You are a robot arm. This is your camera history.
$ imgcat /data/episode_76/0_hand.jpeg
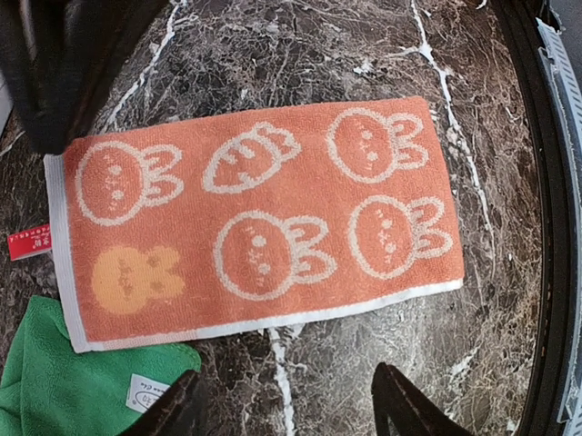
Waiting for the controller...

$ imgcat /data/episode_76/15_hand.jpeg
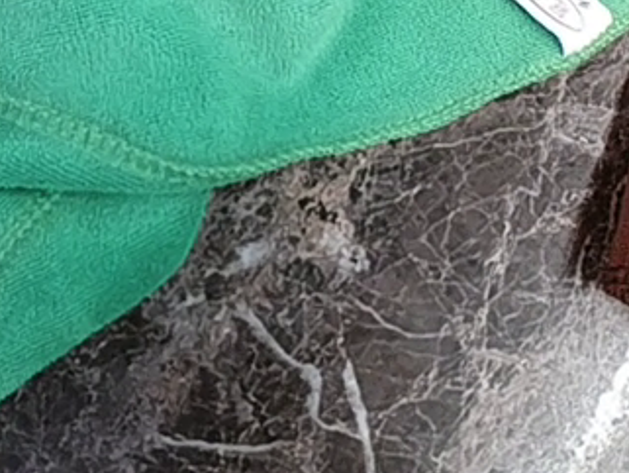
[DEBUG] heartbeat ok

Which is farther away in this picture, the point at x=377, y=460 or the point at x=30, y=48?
the point at x=377, y=460
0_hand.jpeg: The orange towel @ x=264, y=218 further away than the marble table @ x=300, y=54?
nope
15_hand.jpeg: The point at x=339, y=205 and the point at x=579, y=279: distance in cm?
7.4cm
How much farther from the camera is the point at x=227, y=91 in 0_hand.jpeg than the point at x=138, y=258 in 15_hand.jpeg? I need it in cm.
3.9cm
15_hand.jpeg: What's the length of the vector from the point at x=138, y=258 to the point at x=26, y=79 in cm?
5.3cm
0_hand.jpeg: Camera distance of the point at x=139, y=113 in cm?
19.7cm
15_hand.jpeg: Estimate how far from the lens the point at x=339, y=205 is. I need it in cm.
18.9cm
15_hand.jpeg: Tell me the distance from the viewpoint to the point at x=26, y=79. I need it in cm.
14.9cm
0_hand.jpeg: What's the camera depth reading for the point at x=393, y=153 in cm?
18.8cm
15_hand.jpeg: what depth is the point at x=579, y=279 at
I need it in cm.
18.8cm
